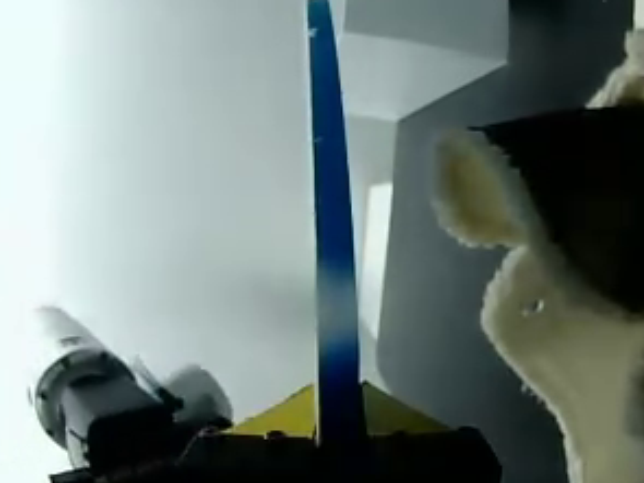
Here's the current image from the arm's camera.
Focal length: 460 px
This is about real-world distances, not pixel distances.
distance between the spot at (99, 381) and the spot at (215, 274):
1.24 m
distance camera to the spot at (332, 302):
0.10 m
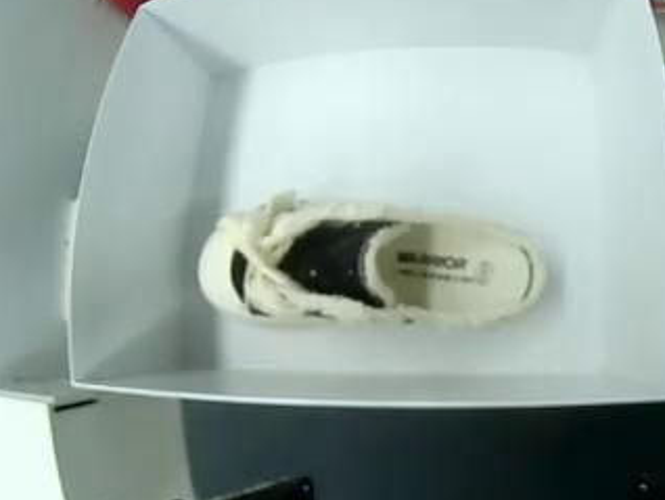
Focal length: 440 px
distance between the spot at (289, 383) and the spot at (373, 394):
0.07 m
distance camera to the spot at (515, 170):
0.33 m
